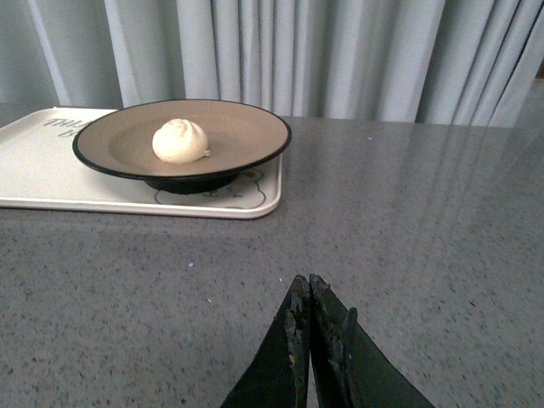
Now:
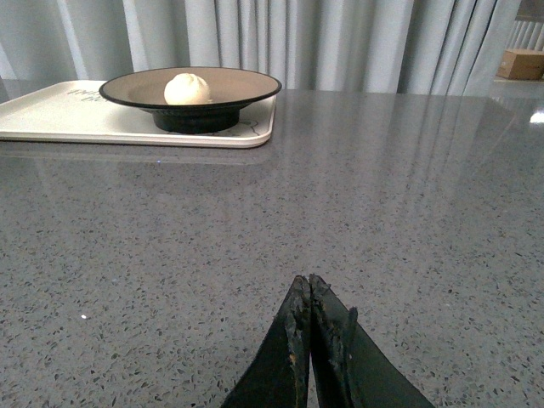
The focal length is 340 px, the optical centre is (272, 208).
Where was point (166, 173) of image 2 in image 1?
[152, 265]
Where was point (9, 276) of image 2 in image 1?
out of view
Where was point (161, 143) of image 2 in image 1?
[149, 212]
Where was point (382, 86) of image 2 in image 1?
[400, 113]
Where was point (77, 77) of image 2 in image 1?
[59, 101]
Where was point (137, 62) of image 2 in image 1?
[124, 85]
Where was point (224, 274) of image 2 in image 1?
out of view
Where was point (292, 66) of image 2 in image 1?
[300, 91]
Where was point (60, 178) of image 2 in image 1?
[19, 274]
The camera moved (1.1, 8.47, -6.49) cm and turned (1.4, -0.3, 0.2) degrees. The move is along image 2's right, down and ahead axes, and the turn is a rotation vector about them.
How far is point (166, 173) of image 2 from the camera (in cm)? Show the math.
In image 1: (152, 265)
Lens distortion: small
With the camera's turn undone = (152, 265) rotated by (-1.4, 0.3, -0.2) degrees = (154, 274)
Shift in y = 274 - 173 = 101 px
Pixels from centre = 274 - 208 = 66 px
Depth = (focal length * move down - pixels from centre * move ahead) / shift = (340 * 8.47 - 66 * (-6.49)) / 101 = (2879.8 - (-428.34)) / 101 = 3308.14 / 101 = 32.8 cm
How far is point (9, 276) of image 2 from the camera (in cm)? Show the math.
In image 1: out of view, so can't triangulate
Estimated depth ~ 20.2 cm
